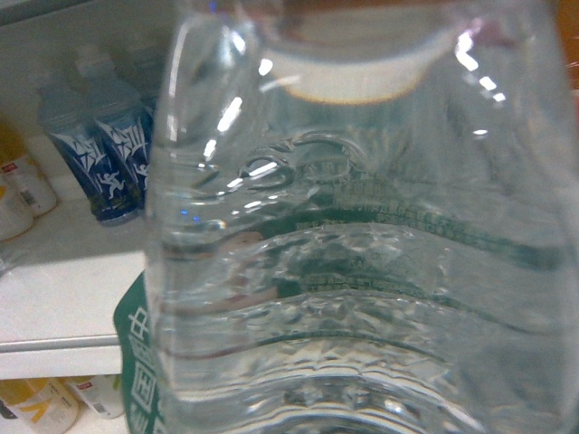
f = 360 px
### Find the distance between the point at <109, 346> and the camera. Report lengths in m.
Maybe 0.322 metres.

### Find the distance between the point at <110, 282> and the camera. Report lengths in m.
Maybe 0.405 metres.

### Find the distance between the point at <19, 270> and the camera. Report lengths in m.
Maybe 0.476 metres.

